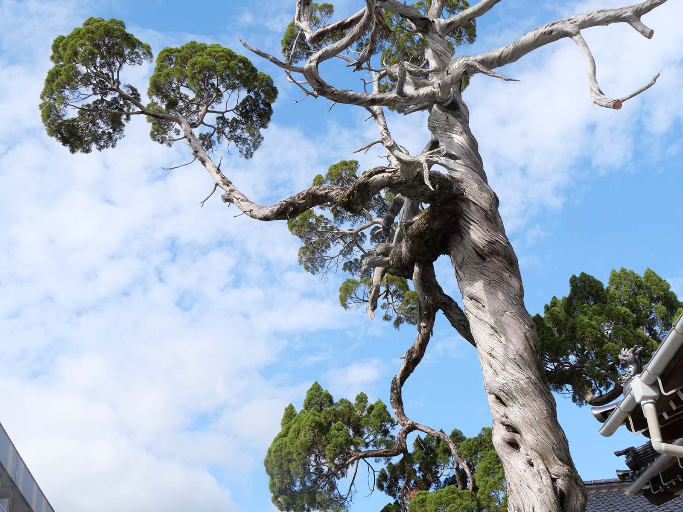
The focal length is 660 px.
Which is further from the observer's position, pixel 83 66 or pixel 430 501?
pixel 83 66

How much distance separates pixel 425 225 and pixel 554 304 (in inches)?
144

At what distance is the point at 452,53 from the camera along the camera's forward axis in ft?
27.6

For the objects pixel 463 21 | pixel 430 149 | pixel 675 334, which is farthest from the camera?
pixel 463 21

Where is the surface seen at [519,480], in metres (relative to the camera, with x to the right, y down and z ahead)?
(1.42, 1.78, 5.20)

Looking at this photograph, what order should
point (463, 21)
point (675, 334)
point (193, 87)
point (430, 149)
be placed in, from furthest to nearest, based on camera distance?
1. point (193, 87)
2. point (463, 21)
3. point (430, 149)
4. point (675, 334)

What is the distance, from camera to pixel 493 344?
5.84 metres

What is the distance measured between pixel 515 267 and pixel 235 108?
255 inches

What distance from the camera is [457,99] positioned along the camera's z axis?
26.8 ft

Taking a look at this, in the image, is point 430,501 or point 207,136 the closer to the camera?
point 430,501

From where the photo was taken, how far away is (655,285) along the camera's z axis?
9.09 metres

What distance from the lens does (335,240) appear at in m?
11.6

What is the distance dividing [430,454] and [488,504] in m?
1.74

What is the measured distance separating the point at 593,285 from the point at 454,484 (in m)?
3.40

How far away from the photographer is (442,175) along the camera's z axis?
644 centimetres

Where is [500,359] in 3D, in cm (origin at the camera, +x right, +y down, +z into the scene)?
(139, 90, 572)

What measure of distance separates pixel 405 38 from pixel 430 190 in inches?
233

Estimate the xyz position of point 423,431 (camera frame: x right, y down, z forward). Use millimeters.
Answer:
(961, 2055, 7664)

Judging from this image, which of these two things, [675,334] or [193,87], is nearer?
[675,334]

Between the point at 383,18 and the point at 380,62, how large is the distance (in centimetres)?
362

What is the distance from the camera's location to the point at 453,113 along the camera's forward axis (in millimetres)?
8023

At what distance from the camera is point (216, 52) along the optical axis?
1069 centimetres

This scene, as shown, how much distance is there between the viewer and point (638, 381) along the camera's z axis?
4402 millimetres
